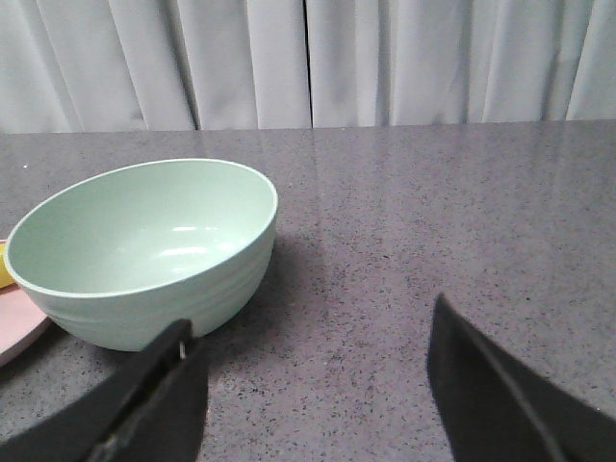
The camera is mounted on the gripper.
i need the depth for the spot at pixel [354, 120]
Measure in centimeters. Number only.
77.7
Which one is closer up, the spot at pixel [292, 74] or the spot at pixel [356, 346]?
spot at pixel [356, 346]
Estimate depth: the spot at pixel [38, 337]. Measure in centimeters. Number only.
39.5
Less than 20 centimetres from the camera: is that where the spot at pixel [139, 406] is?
yes
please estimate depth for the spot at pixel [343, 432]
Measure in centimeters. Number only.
30.2
